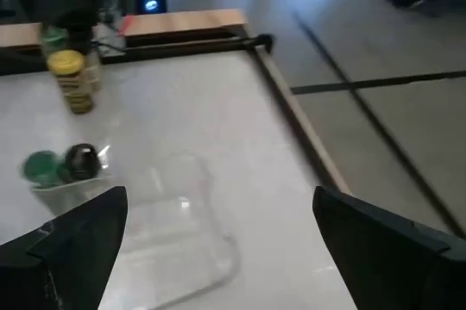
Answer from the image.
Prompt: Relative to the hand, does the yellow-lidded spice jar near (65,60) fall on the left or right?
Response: Left.

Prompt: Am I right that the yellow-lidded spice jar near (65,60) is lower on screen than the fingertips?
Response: No.

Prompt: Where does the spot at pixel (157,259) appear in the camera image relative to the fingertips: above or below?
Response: Below.

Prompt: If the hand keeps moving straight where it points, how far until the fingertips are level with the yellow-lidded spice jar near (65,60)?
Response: 37.1 cm.

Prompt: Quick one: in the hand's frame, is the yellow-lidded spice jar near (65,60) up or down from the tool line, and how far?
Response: Up by 4.0 cm.

